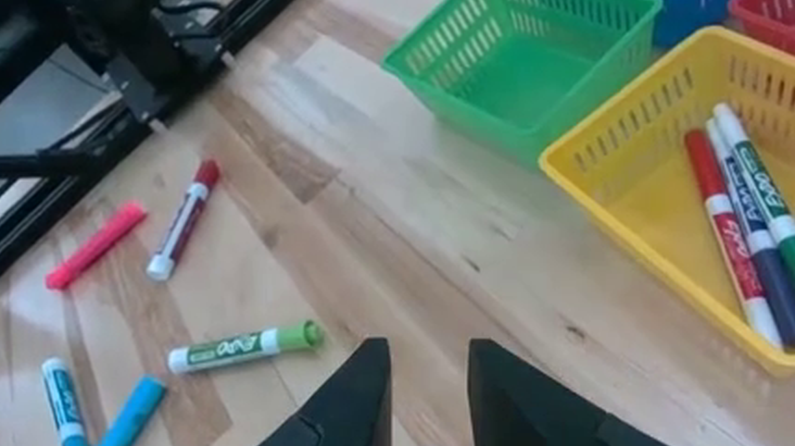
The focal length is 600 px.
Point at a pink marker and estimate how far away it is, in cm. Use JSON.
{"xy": [123, 221], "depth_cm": 57.7}
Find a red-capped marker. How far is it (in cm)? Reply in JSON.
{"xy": [165, 260], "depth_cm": 50.3}
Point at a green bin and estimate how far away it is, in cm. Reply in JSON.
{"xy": [530, 45], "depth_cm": 44.0}
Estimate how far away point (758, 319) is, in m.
0.260
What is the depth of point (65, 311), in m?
0.563
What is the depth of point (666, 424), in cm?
26.8
